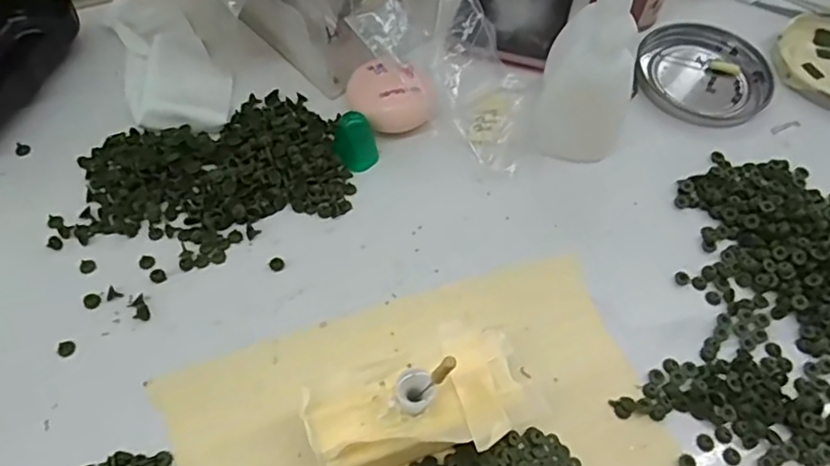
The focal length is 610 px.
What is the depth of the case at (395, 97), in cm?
33.7
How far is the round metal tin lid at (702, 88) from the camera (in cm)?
37.3
